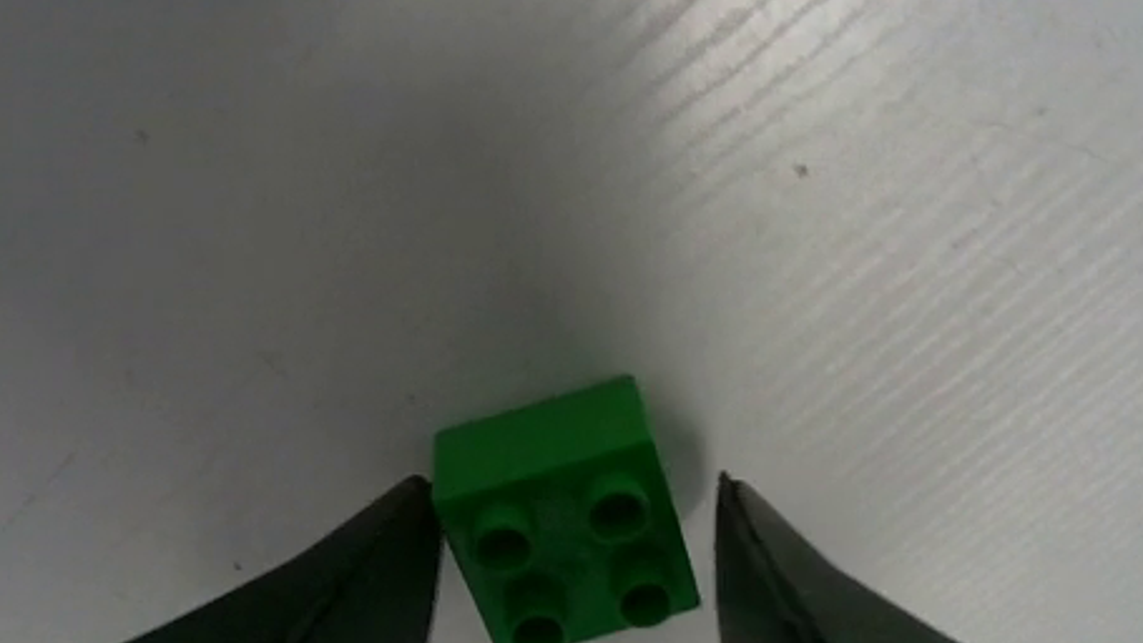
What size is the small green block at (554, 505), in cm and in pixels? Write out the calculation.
Real size ≈ 3.5 cm
Edge pixels: (526, 408), (593, 637)
Size in pixels = √((593 - 526)² + (637 - 408)²) = 239 px
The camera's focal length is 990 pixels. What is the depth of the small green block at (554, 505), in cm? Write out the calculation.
Depth = focal length · real size / size in pixels = 990 · 3.5 / 239 = 14.5 cm
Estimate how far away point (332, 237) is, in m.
0.133
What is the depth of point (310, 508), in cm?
15.2
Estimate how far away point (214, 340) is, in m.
0.137
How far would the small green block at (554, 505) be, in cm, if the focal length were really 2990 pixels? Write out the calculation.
Depth = focal length · real size / size in pixels = 2990 · 3.5 / 239 = 43.8 cm
